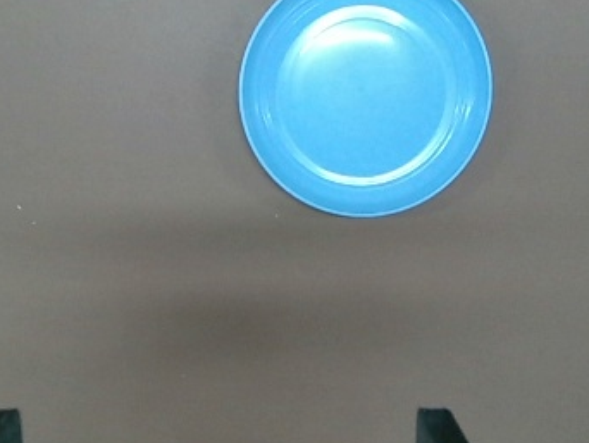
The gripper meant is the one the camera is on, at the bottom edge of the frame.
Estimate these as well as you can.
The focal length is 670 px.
What horizontal-and-vertical displacement aligns the gripper with the blue plate at pixel (367, 69)? No need to be exact. Say it as you would aloud.
Answer: Right: nine centimetres, then up: eleven centimetres.
How far does the hand need to go straight ahead to be even with the blue plate at pixel (367, 69)? No need to be exact. Say it as you would aloud.
Answer: Thirty-eight centimetres.
